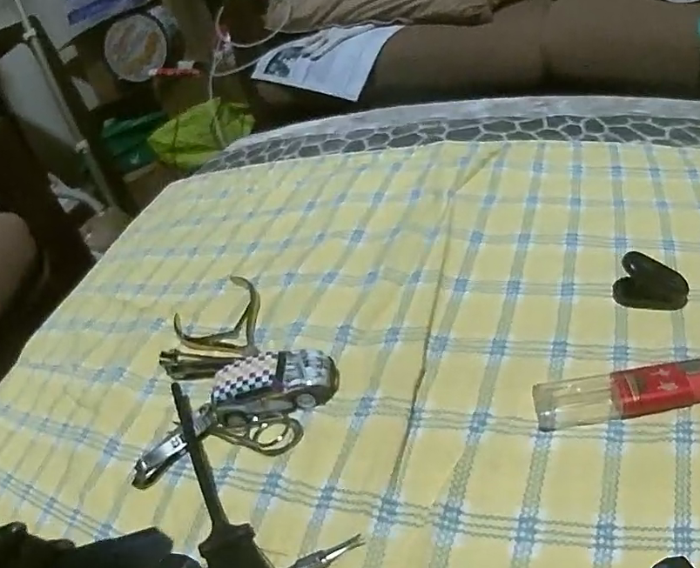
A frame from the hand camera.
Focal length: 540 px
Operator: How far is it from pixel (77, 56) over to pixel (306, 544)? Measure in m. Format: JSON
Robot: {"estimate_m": 1.905}
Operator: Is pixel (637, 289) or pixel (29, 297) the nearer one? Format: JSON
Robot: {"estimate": "pixel (637, 289)"}
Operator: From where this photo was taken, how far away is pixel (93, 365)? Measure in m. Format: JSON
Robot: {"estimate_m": 0.342}
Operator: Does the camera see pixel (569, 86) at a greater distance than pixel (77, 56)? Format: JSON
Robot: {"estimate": false}
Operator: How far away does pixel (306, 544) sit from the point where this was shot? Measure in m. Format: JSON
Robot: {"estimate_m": 0.190}
